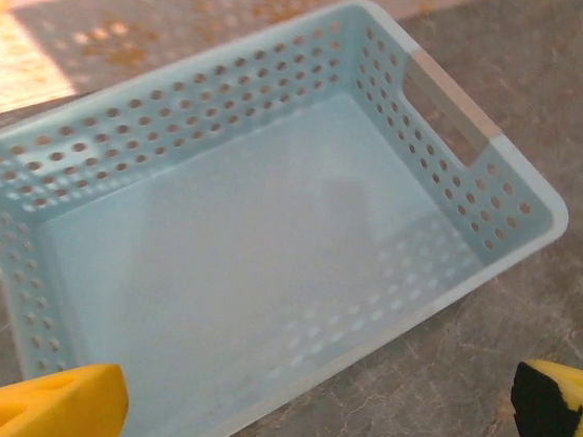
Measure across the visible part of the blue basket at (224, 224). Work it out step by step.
Actual size ≈ 29.1 cm
Opposite edges: (16, 338), (455, 84)
Size in pixels = √((455 − 16)² + (338 − 84)²) = 507 px
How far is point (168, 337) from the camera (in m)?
0.267
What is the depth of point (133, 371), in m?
0.258
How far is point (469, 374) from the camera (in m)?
0.258
